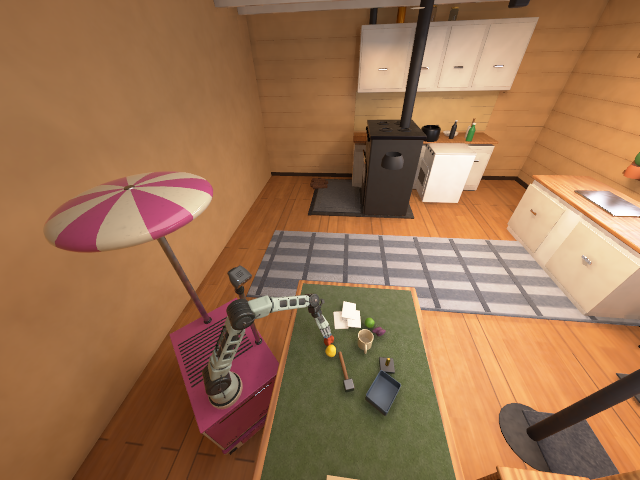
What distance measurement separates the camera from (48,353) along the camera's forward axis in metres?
1.425

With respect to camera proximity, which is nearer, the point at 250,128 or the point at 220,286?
the point at 220,286

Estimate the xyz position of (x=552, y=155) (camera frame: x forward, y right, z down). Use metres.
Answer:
(4.066, 4.015, -1.459)

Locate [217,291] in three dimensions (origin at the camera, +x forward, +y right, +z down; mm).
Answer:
(2815, -1226, 616)

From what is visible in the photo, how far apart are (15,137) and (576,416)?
3454mm

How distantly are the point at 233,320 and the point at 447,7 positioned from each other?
16.605 ft

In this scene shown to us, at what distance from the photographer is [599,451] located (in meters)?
1.595

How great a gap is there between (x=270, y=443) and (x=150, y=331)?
173.4cm

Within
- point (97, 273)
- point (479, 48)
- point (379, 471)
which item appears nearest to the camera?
point (379, 471)

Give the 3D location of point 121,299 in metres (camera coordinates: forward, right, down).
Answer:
(1.882, -1.586, 0.476)

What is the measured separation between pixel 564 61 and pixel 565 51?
13.7 centimetres

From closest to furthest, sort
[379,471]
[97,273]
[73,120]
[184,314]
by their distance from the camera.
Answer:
[379,471] → [73,120] → [97,273] → [184,314]

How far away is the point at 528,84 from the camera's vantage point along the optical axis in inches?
155.14

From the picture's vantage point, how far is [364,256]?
3.189 metres

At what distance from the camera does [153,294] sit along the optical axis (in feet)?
7.214

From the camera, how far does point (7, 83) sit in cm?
120.3

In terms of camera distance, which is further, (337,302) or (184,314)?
(184,314)

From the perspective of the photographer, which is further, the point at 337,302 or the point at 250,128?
the point at 250,128

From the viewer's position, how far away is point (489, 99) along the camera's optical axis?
4106mm

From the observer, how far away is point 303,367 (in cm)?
135.1

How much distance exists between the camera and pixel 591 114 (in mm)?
3441

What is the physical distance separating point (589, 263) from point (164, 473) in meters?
4.032

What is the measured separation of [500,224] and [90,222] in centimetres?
465.9
